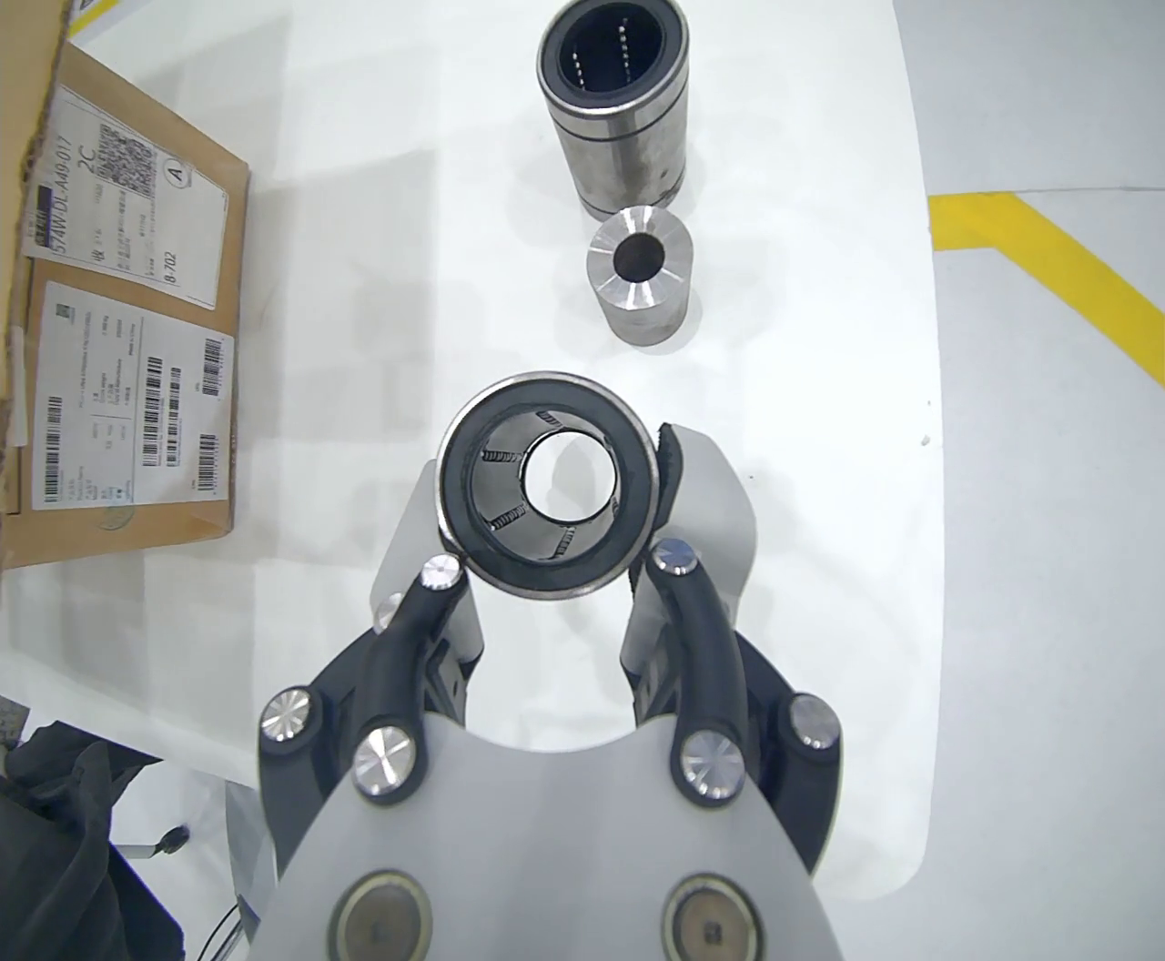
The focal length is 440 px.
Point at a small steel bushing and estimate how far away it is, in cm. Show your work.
Location: (643, 276)
Edge pixels: (588, 275), (690, 275)
Apparent size = 690 − 588 = 102 px
Actual size ≈ 3.6 cm
Distance = focal length × actual size ÷ apparent size = 440 × 3.6 ÷ 102 = 15.5 cm
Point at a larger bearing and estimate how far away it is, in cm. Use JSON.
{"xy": [611, 108], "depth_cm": 13.4}
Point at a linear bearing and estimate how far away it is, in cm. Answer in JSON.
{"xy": [496, 533], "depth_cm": 10.6}
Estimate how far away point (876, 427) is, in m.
0.173
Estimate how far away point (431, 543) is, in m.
0.100
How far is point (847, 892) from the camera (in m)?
0.174
